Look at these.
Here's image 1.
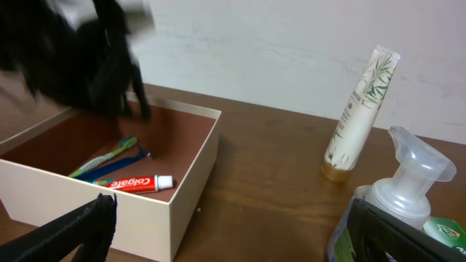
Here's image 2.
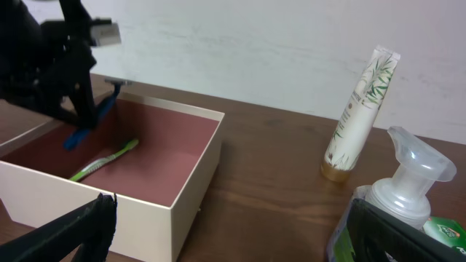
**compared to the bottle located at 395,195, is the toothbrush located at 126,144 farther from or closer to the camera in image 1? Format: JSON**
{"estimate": "farther"}

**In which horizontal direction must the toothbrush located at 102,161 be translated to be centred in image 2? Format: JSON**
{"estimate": "right"}

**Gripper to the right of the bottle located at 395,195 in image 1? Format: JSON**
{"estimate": false}

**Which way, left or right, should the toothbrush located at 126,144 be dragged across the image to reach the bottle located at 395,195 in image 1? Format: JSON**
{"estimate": "right"}

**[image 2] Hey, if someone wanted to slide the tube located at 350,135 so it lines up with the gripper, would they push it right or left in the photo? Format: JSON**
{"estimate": "left"}

